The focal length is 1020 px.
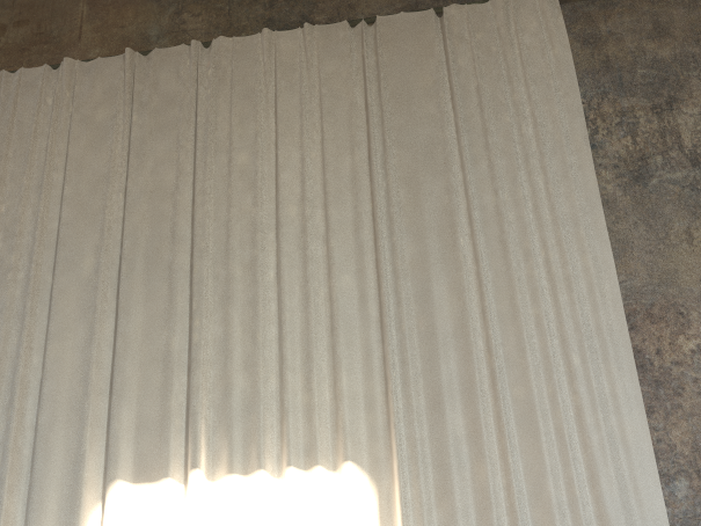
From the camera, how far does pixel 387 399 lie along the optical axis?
22.6ft

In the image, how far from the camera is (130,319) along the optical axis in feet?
24.6

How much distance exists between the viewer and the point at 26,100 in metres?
9.11

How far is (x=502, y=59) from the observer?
878cm

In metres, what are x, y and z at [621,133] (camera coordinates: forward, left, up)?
(8.34, -2.06, 0.95)

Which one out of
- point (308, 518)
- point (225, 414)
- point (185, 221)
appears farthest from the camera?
point (185, 221)

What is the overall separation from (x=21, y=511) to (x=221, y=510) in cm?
144

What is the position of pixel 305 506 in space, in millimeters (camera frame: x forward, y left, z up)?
(6475, 284, -1568)

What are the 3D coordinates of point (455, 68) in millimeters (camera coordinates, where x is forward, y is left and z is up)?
(8782, -835, 1528)

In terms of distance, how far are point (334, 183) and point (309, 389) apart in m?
1.84

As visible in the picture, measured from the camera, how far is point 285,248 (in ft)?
25.4

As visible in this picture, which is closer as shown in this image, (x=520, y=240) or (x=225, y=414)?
(x=225, y=414)

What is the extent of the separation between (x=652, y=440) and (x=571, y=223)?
1.76 metres

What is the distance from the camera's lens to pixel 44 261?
8.04 m

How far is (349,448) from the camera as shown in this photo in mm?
6667

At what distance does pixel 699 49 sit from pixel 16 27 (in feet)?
19.8

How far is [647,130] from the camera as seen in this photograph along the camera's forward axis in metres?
8.33

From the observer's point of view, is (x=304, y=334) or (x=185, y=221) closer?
(x=304, y=334)

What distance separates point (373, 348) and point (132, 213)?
2.33 meters

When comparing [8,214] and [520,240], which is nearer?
[520,240]

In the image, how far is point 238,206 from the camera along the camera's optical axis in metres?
8.09

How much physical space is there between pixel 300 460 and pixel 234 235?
6.60 feet

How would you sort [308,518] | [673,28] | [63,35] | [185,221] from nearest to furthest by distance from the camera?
1. [308,518]
2. [185,221]
3. [673,28]
4. [63,35]
